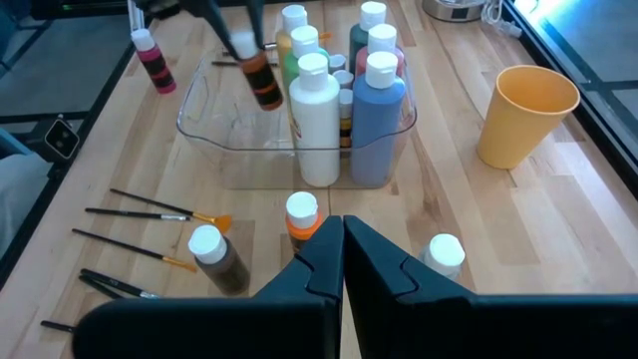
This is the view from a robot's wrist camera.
To tow the white-capped small paint bottle at (x=442, y=255) farther from the white cap at (x=206, y=243), which way should the robot drag it, right or left?
=> right
Printed on a clear overhead transparency and flipped over, which side of the white cap at (x=206, y=243) would the white-capped small paint bottle at (x=442, y=255) show up on, left or right?
=> left
